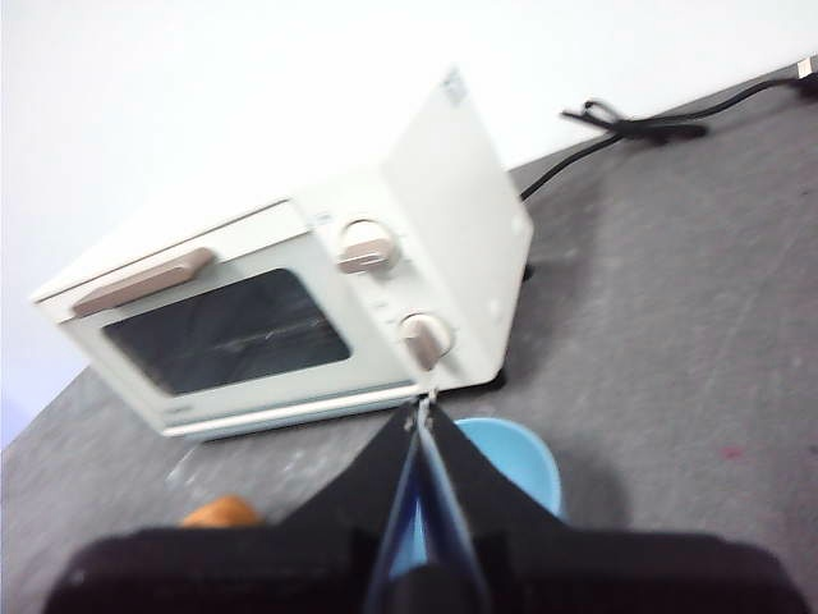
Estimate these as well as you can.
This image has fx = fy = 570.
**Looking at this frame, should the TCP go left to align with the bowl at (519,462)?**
no

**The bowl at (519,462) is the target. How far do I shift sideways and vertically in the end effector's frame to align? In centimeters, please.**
The alignment correction needed for the bowl at (519,462) in the gripper's own frame is 5.5 cm to the right and 12.2 cm down.

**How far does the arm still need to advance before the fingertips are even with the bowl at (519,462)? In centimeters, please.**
The axial distance from the jaws to the bowl at (519,462) is 14.8 cm.

